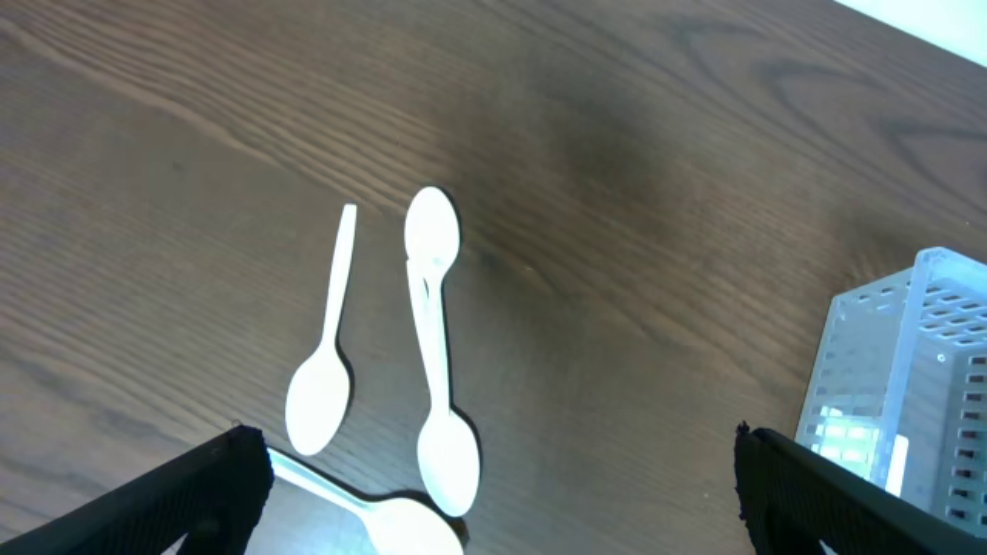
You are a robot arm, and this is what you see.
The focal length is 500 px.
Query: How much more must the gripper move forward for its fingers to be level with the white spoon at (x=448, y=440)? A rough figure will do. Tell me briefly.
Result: The gripper's remaining advance to be level with the white spoon at (x=448, y=440) is 17 cm.
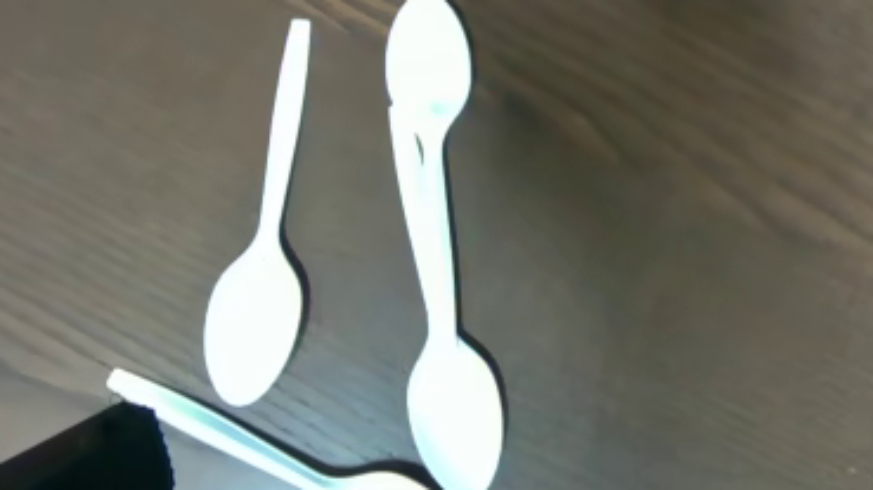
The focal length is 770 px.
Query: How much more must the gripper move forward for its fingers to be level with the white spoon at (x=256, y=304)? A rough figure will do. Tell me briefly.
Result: The gripper's remaining advance to be level with the white spoon at (x=256, y=304) is 20 cm.
